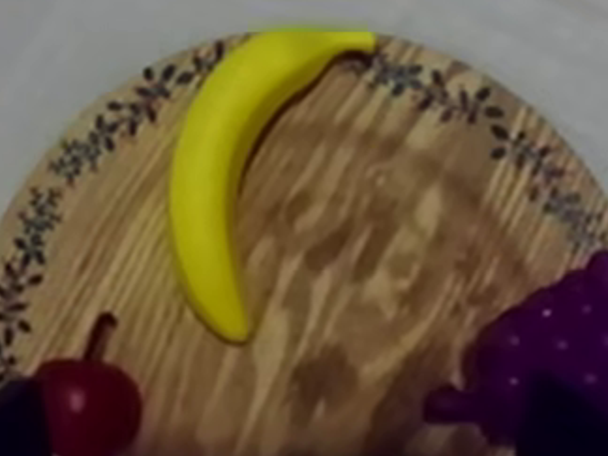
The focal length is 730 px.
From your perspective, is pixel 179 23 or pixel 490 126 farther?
pixel 179 23

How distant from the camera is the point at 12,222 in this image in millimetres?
349

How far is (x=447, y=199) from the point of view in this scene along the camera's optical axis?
13.57 inches

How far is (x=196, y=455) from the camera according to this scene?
326 mm

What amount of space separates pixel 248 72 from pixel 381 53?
7.4cm

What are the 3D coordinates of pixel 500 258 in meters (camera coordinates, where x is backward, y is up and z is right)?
(-0.333, -0.014, 0.092)

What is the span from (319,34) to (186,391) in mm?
182

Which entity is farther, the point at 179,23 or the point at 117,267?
the point at 179,23

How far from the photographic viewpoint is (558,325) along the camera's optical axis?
0.28 metres

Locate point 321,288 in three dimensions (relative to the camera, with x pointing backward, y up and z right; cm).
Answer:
(-34.2, -2.8, 0.8)

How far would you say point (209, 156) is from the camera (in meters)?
0.32

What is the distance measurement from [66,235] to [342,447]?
0.556 ft

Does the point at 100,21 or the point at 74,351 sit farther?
the point at 100,21

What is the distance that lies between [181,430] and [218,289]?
0.07 metres

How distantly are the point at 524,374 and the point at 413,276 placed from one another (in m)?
0.08

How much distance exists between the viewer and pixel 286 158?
1.175 feet

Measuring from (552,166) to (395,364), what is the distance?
121mm

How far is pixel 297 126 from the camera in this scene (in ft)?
1.18

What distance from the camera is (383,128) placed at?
355mm

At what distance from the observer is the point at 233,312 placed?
0.32 metres

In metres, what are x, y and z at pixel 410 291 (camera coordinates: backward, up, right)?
(-0.337, -0.030, 0.050)
